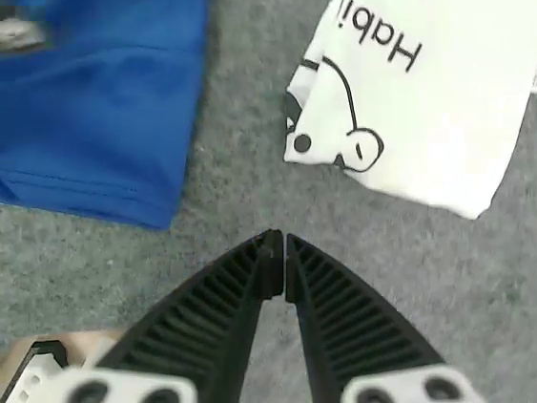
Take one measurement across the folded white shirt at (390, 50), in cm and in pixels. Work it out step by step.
True size ≈ 14.0 cm
Opposite edges: (317, 26), (528, 96)
Size in pixels = √((528 - 317)² + (96 - 26)²) = 222 px
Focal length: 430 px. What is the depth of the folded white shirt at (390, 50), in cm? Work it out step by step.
Distance from the camera = focal length × true size / size in pixels = 430 × 14.0 / 222 = 27.1 cm
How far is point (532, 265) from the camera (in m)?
0.33
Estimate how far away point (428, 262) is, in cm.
30.6
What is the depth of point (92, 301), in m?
0.26
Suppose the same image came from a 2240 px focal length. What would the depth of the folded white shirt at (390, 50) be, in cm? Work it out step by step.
Distance from the camera = focal length × true size / size in pixels = 2240 × 14.0 / 222 = 141.3 cm
